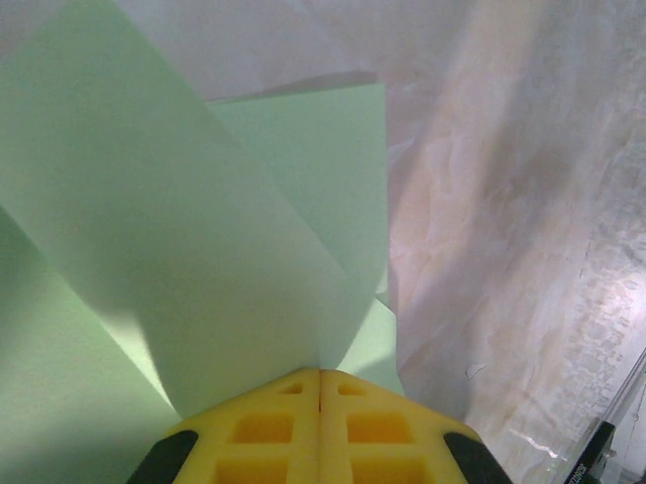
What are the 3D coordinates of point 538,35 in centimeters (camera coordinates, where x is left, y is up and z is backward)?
(-7.0, 6.6, -12.4)

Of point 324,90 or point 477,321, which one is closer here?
point 324,90

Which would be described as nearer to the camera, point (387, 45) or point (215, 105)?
point (215, 105)

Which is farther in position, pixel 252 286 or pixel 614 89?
pixel 614 89

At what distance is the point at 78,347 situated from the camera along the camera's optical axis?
0.06 meters

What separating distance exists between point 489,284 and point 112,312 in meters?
0.13

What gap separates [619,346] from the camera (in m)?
0.36

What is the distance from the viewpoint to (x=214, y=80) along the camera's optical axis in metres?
0.06

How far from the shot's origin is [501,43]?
0.366ft

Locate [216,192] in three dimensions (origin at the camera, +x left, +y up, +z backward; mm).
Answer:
(17, 9, -66)

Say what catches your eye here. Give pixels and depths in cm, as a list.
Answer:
- paper [202,222]: 6.6 cm

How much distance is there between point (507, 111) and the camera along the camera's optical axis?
0.402ft

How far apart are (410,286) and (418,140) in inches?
1.56

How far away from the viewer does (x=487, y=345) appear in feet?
0.52

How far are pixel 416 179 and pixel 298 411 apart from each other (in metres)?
0.06

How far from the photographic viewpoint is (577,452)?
356 mm

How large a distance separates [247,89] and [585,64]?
153 millimetres

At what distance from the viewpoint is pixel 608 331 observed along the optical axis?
0.31 m
